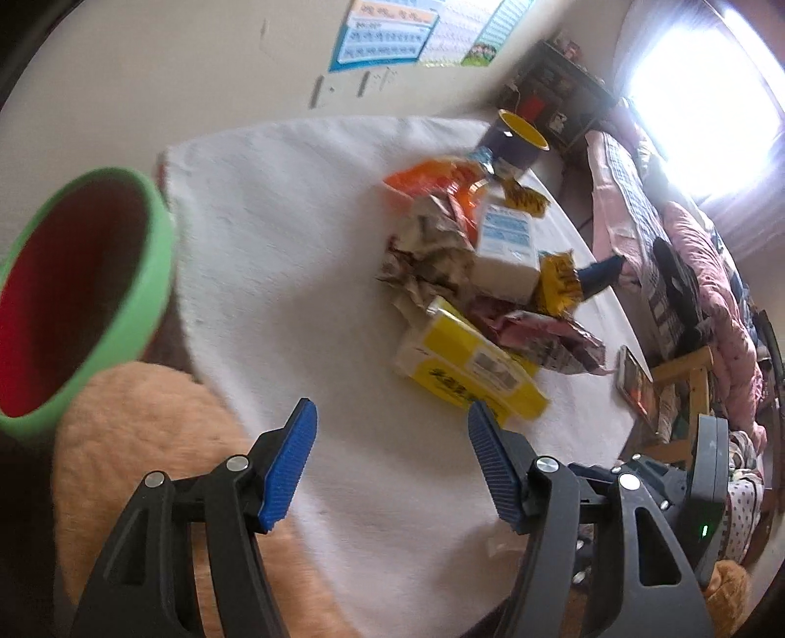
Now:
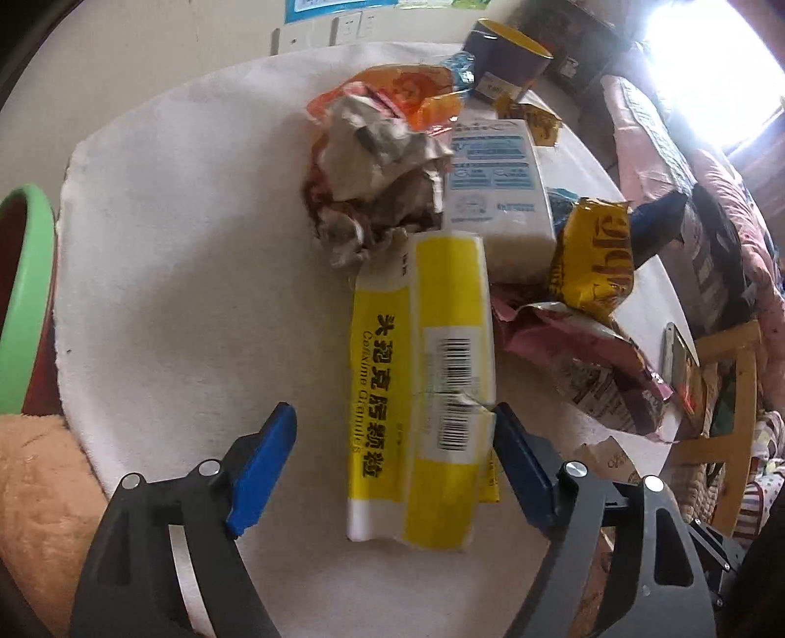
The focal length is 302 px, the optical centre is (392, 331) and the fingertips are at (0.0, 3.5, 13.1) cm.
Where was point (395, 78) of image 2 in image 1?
[451, 169]
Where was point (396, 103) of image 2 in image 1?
[453, 189]
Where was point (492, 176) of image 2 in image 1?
[507, 236]
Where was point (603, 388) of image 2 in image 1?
[557, 351]
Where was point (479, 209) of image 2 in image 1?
[498, 248]
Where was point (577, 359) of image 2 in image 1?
[536, 338]
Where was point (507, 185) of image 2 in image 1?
[515, 242]
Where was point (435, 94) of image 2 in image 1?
[474, 182]
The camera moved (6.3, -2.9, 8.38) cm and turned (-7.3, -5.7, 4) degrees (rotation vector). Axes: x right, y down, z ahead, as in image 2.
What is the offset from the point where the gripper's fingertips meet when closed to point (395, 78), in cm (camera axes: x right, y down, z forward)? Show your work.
Match in image 1: (451, 169)
Lens distortion: too large to triangulate
Estimated depth ≈ 14.1 cm
Right of the camera ≈ 0.2 cm
Down from the camera ≈ -16.0 cm
Offset = (right, down, depth) − fingertips = (0.2, -16.0, 14.1) − (0.0, 3.5, 13.1) = (0.2, -19.5, 1.0) cm
Is that point where the fingertips would close? no
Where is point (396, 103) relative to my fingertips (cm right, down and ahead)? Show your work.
Match in image 1: (453, 189)
Lens distortion: too large to triangulate
Estimated depth ≈ 14.5 cm
Right of the camera ≈ 0.2 cm
Down from the camera ≈ -13.9 cm
Offset = (right, down, depth) − fingertips = (0.2, -13.9, 14.5) − (0.0, 3.5, 13.1) = (0.2, -17.4, 1.4) cm
Is that point where the fingertips would close? no
